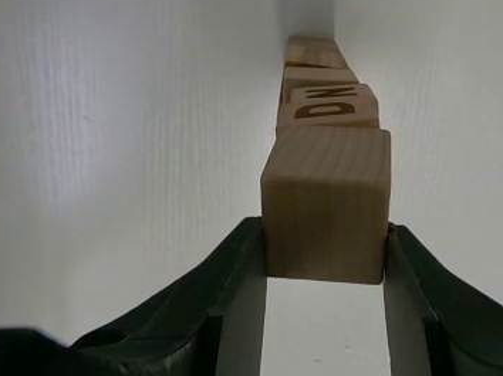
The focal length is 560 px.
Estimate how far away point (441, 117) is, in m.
0.377
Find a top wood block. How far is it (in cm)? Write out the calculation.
Pixel: (320, 53)
Opposite edges: (286, 50), (340, 53)
Size in pixels = √((340 - 286)² + (53 - 50)²) = 54 px
True size ≈ 2.9 cm
Depth = focal length · true size / size in pixels = 560 · 2.9 / 54 = 30.1 cm
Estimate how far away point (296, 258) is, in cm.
13.6
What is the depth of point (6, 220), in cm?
38.0
